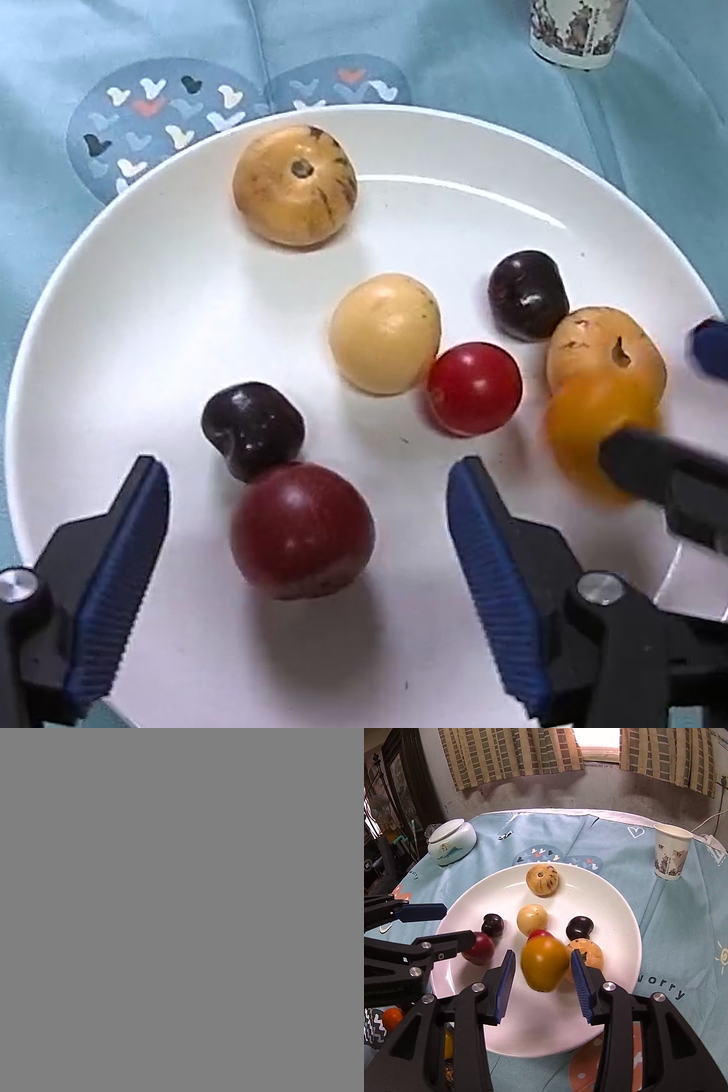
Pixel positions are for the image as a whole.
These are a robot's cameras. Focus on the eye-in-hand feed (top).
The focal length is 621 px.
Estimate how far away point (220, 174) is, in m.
0.23
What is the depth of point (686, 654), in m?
0.06
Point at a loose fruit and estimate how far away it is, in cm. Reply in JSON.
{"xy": [303, 542], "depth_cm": 14.9}
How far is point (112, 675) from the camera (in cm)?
7.6
